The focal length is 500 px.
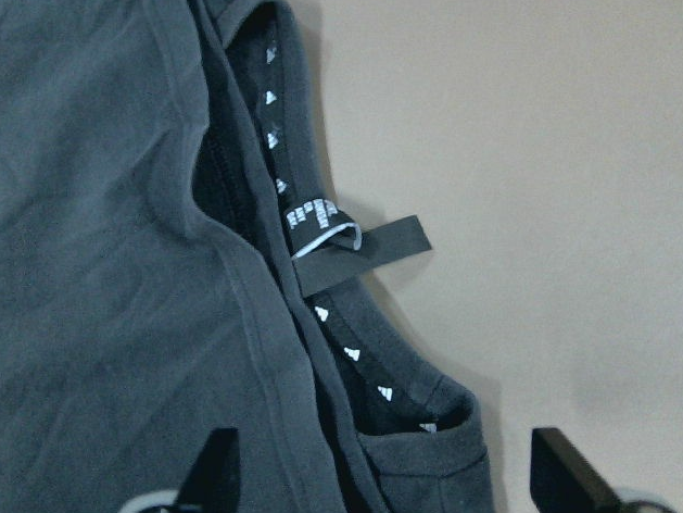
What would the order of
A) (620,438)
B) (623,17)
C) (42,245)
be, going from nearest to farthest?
(620,438) < (623,17) < (42,245)

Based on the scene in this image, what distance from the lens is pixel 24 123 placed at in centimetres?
24.7

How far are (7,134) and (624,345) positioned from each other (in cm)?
28.8

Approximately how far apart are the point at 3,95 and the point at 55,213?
2.90 inches

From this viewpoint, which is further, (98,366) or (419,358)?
(98,366)

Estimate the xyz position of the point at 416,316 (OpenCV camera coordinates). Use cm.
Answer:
(2.9, 2.3, 19.3)

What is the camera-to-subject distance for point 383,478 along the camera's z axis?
181 millimetres

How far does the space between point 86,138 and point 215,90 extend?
0.07 meters

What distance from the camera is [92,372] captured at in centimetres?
21.5

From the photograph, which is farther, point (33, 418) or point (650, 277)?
point (33, 418)

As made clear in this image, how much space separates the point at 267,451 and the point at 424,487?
2.33 inches

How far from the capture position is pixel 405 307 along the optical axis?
19.5 cm

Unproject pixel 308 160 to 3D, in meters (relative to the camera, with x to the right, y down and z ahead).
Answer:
(-0.014, -0.041, 0.215)

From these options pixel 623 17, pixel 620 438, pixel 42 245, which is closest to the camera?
pixel 620 438

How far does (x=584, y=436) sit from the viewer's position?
0.17m

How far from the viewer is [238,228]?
0.22 meters

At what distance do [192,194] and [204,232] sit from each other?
1.8cm

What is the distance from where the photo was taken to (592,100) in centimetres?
19.4

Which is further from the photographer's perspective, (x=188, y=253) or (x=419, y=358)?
(x=188, y=253)

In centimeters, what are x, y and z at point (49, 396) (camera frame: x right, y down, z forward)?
(-12.6, 6.0, 21.7)

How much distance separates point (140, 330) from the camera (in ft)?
0.70

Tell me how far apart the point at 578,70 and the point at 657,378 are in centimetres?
11.9

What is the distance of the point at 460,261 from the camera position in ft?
0.63
